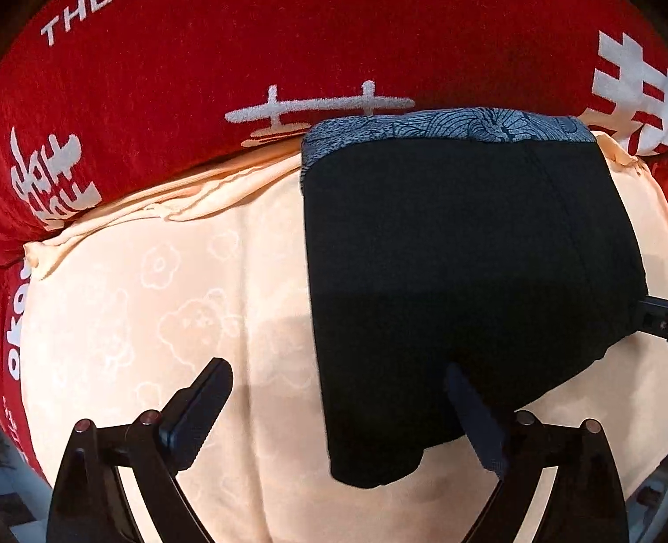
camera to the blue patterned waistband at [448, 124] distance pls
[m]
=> 0.152 metres
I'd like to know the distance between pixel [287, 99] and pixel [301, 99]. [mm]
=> 11 millimetres
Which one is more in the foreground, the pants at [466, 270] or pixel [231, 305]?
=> The pants at [466, 270]
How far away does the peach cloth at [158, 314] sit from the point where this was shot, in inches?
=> 8.3 inches
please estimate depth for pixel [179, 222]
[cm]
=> 24.5 centimetres
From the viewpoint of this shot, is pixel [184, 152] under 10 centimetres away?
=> Nope
